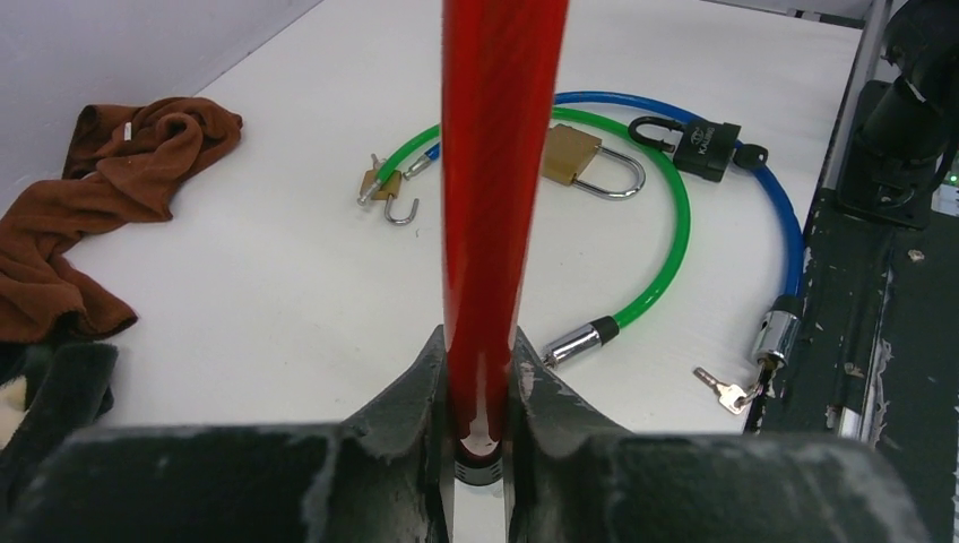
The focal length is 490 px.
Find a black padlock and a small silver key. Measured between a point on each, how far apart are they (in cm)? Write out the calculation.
Black padlock: at (703, 152), depth: about 45.7 cm
Small silver key: at (731, 395), depth: about 34.9 cm
Difference in the image plane: about 20.3 cm
Depth difference = 45.7 - 34.9 = 10.8 cm
Distance = sqrt(difference in the image plane^2 + depth difference^2) = sqrt(20.3^2 + 10.8^2) = 23.0 cm
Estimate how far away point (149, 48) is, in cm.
58.5
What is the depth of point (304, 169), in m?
0.52
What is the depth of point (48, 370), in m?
0.37
